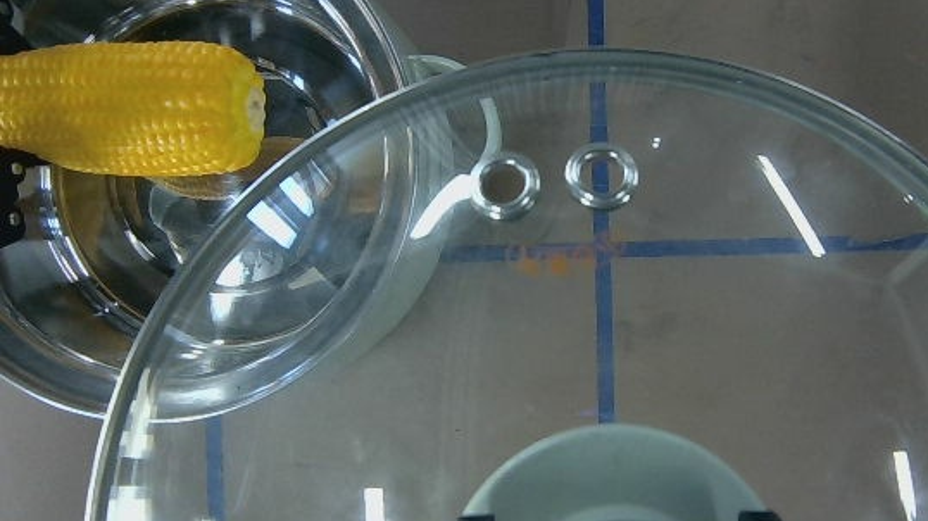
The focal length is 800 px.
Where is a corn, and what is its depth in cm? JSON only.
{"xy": [166, 107], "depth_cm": 33.0}
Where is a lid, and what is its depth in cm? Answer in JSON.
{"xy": [818, 301], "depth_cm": 44.6}
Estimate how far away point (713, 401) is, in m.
0.476
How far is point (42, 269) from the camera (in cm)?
40.3
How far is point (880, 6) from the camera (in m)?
0.489
